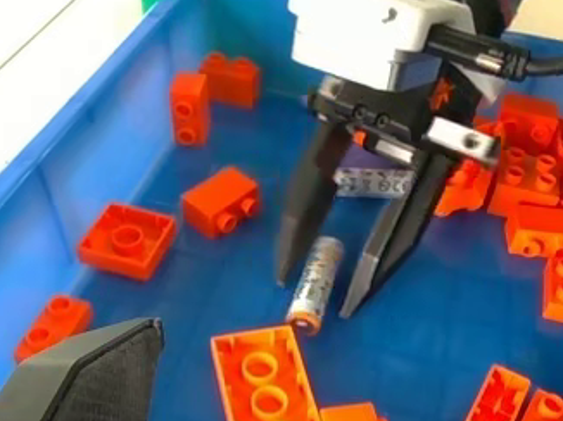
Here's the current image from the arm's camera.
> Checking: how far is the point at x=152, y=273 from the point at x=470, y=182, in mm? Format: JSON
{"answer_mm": 143}
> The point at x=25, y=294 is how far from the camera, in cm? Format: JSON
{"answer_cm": 24.4}
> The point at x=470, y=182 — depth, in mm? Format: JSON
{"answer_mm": 303}
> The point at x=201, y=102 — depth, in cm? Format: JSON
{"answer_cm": 33.5}
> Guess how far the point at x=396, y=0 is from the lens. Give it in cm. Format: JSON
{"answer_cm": 20.8}
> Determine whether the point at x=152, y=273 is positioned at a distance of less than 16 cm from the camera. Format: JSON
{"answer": false}
